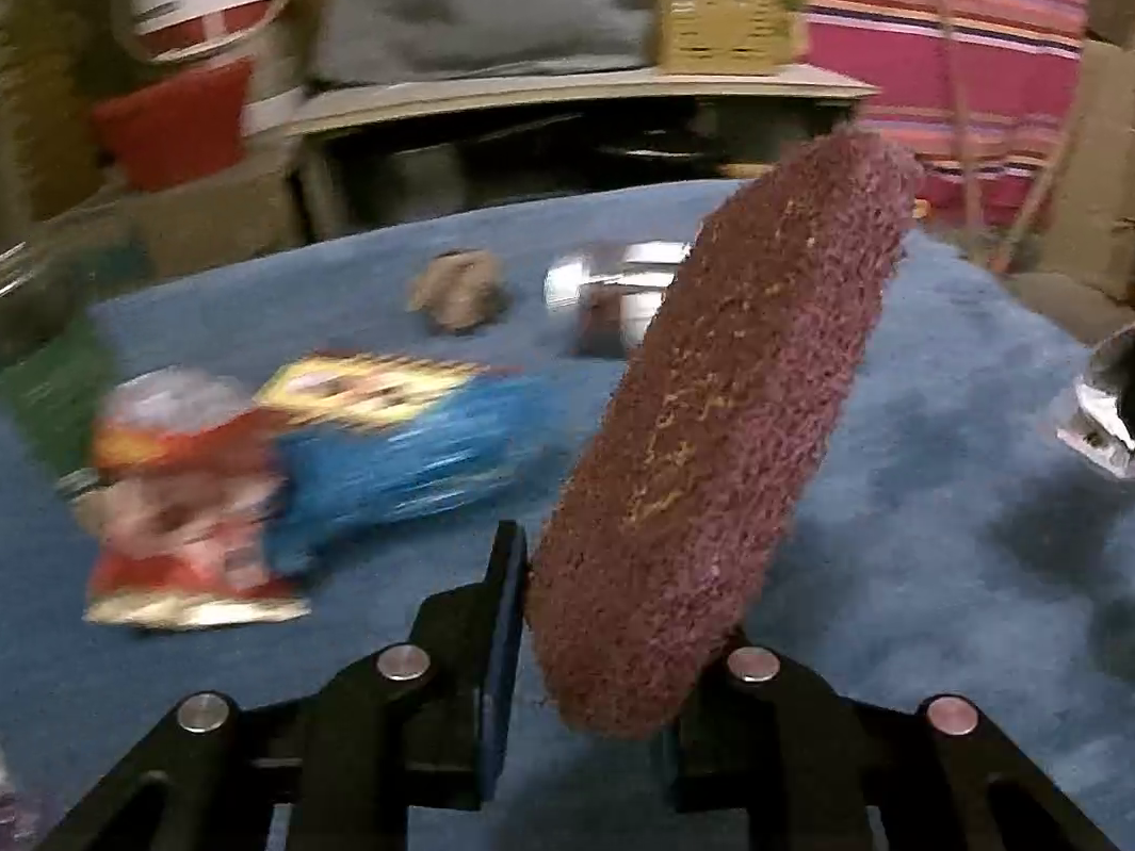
Determine whether the yellow-and-red box located at (374, 378) or the red snack packet located at (182, 522) is closer to the camera.
red snack packet
Depth of the green-labelled jar located at (44, 352) from the viewer (cm)? Number only.
18.3
Please tell me the depth of the blue plastic bag located at (406, 447) as seen from the camera. Report lengths in cm. Number only.
22.5
Planning a pinch grasp: is the crumpled brown wad located at (459, 288) narrower than the 3 centimeters finger gap? (Y/N)
N
